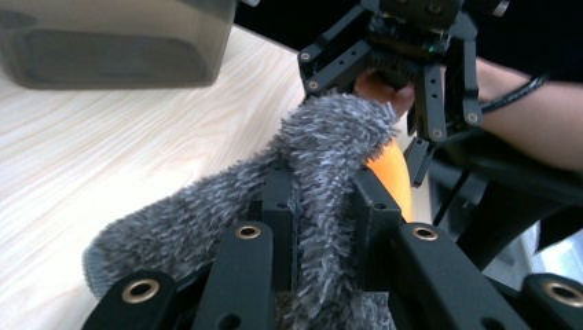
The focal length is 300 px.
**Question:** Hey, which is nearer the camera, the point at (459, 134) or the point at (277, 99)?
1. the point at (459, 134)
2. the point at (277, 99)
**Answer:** 1. the point at (459, 134)

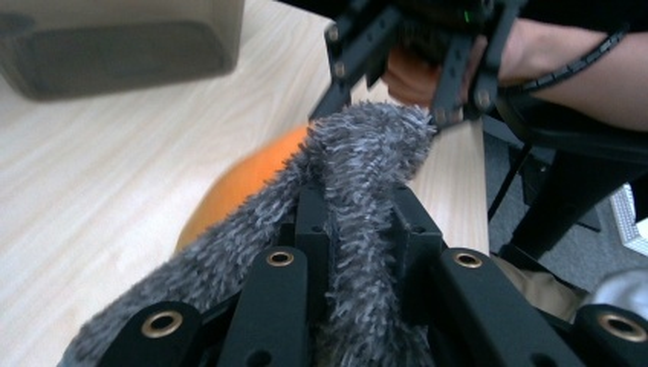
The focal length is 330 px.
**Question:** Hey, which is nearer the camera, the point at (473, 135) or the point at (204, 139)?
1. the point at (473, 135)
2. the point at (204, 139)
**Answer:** 2. the point at (204, 139)

